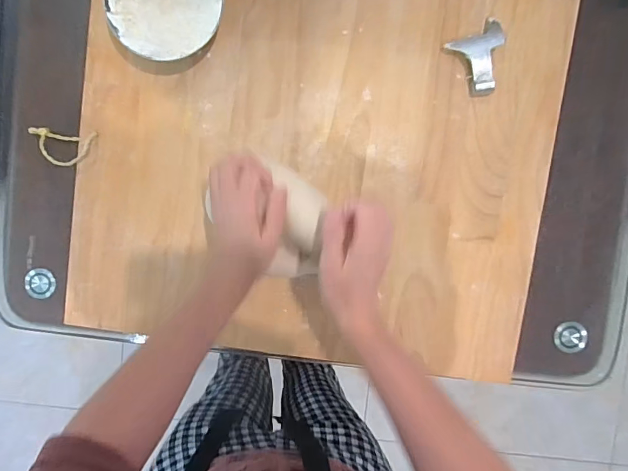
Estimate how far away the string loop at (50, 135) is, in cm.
56.7
